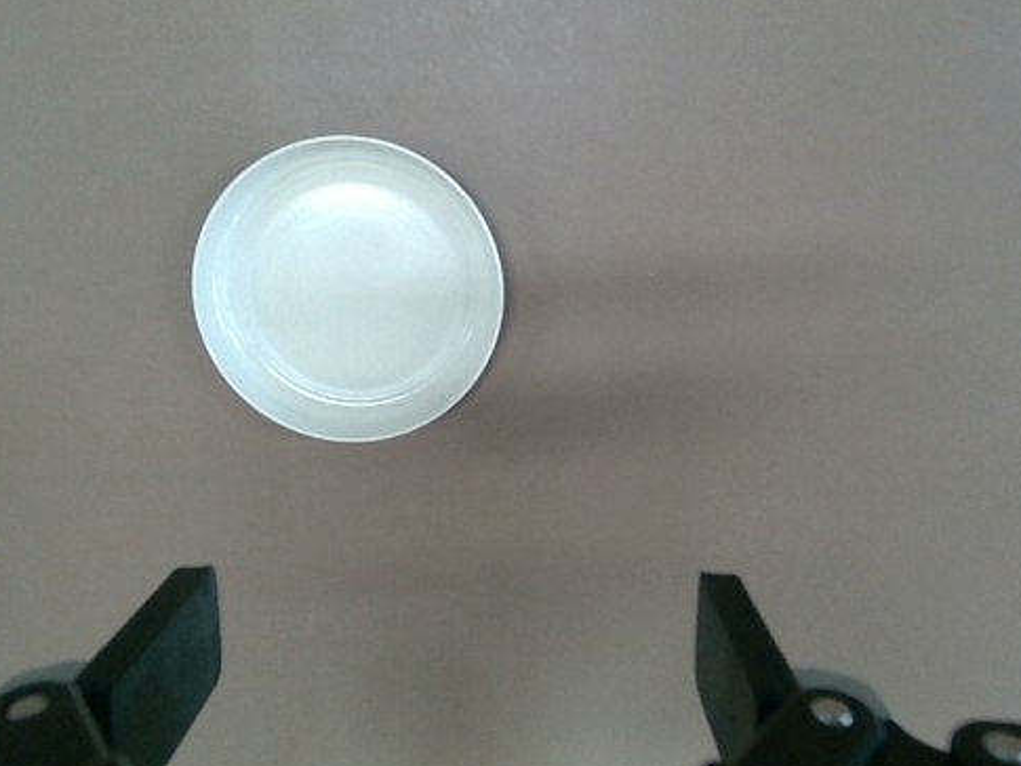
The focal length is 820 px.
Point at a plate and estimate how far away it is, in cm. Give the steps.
Location: (348, 278)
Endpoints: (192, 289), (502, 289)
Apparent size = 502 − 192 = 310 px
Real size ≈ 19.7 cm
Distance from the camera = focal length × real size ÷ apparent size = 820 × 19.7 ÷ 310 = 52.1 cm
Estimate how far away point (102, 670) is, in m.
0.115
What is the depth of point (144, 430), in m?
0.559
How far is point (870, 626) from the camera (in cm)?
57.6
